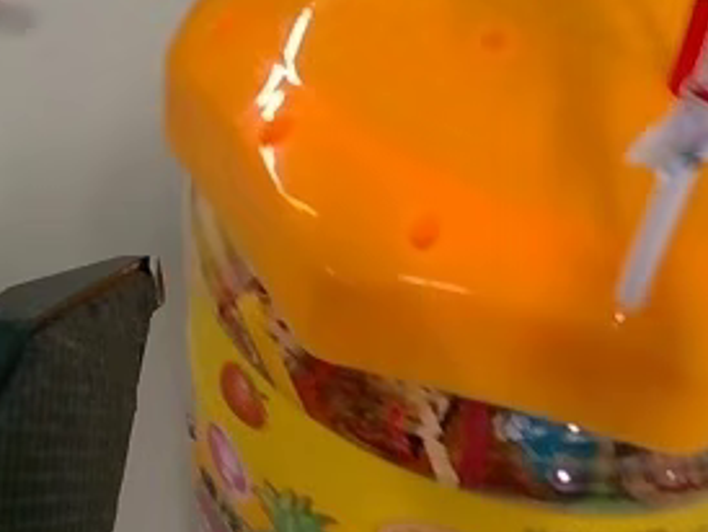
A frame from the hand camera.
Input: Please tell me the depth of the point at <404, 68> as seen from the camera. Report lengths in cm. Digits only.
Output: 16.1
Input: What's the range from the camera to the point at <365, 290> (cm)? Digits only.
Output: 15.3
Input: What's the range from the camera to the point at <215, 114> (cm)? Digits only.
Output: 17.3
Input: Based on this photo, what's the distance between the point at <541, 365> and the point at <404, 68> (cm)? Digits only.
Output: 5.1
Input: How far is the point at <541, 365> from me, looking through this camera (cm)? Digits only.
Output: 15.1
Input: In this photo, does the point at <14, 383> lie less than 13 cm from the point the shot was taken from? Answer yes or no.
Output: yes
